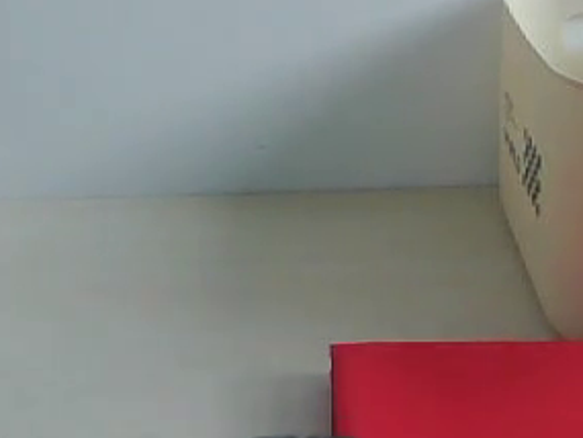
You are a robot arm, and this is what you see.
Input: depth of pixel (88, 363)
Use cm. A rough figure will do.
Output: The depth is 50 cm.
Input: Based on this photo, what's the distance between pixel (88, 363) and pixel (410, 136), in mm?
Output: I get 270 mm.
